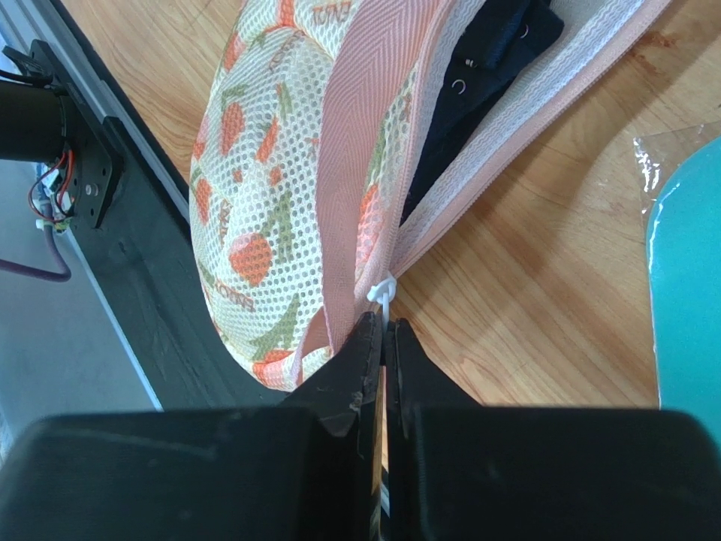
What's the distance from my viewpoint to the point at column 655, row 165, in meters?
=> ~0.15 m
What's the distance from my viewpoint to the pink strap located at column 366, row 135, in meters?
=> ~0.13 m
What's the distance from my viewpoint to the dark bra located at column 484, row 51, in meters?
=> ~0.16 m
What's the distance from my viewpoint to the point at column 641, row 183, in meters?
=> ~0.15 m
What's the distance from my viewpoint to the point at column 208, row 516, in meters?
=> ~0.03 m
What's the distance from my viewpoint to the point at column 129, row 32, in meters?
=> ~0.37 m
